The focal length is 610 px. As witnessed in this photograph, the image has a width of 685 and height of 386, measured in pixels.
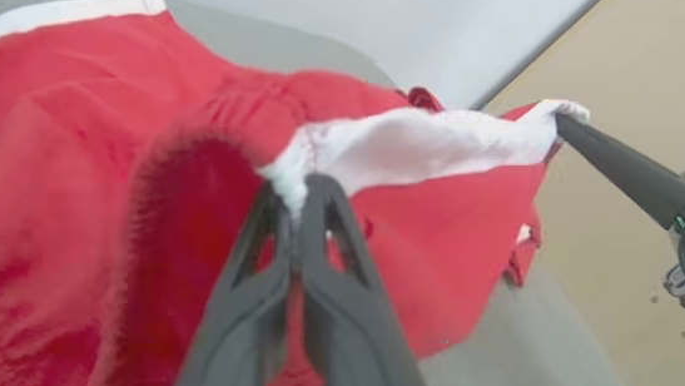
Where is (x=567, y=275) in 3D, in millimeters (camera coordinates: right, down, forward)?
(492, 179, 1368)

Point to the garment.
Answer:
[14,204]

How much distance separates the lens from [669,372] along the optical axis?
1278 millimetres

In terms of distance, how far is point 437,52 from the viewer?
109.6 centimetres

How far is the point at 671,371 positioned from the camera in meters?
1.275

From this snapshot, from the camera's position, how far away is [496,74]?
133.9cm

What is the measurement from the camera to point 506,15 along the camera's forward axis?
1.140 meters

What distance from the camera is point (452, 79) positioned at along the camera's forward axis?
1229 mm

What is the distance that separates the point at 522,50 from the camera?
4.339 feet

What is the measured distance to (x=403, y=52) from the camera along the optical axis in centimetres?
102.5
